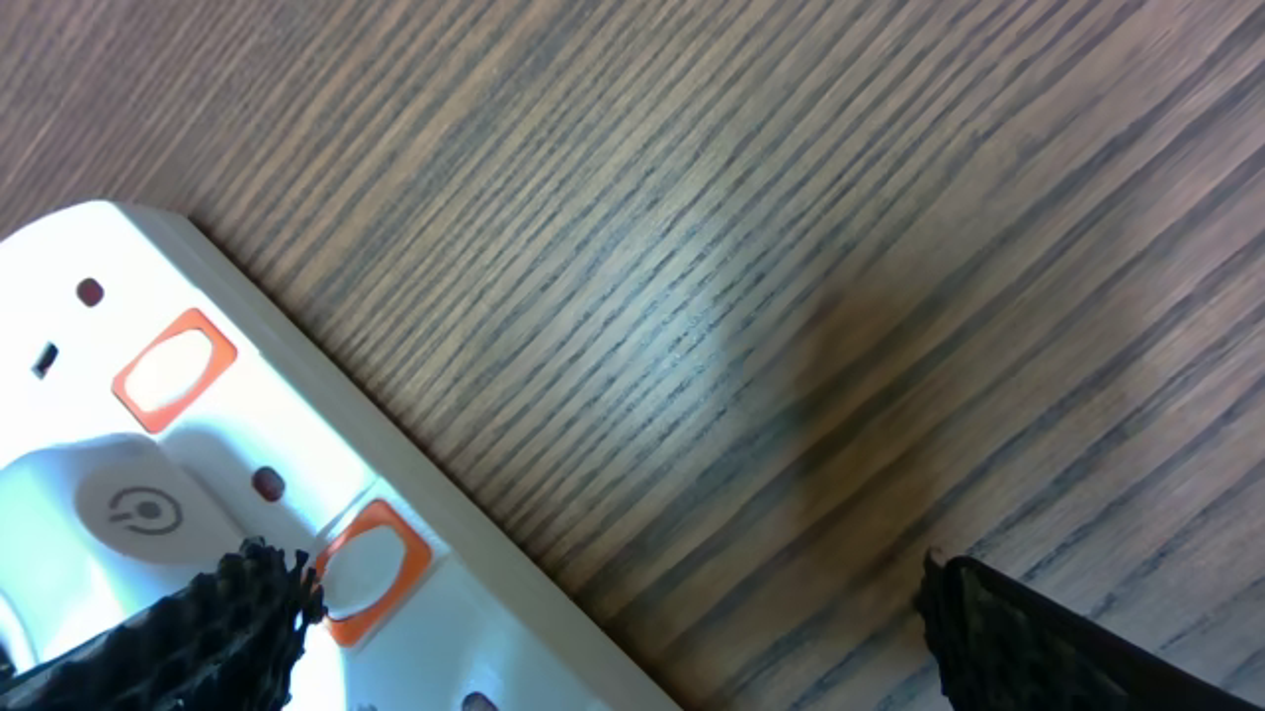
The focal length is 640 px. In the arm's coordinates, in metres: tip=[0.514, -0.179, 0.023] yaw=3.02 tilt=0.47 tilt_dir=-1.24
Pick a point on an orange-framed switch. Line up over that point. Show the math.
Orange-framed switch: at (366, 563)
Where the gripper would land: (659, 533)
Offset right in the picture ≈ -0.049 m
Offset up in the picture ≈ -0.003 m
Picture right, in the arm's axes = (cos(yaw), sin(yaw)) = (cos(3.02), sin(3.02)) = (-0.993, 0.121)
Picture up, in the arm's axes = (-sin(yaw), cos(yaw)) = (-0.121, -0.993)
Move = offset right × picture right + offset up × picture up = -0.049 × (-0.993, 0.121) + (-0.003) × (-0.121, -0.993) = (0.049, -0.003) m
New position = tip + move = (0.514, -0.179) + (0.049, -0.003) = (0.563, -0.182) m
Distance to move = √(0.049² + (-0.003)²) = 0.049 m
Already lined up (within 0.02 m)? 0.049 ≥ 0.02, so no
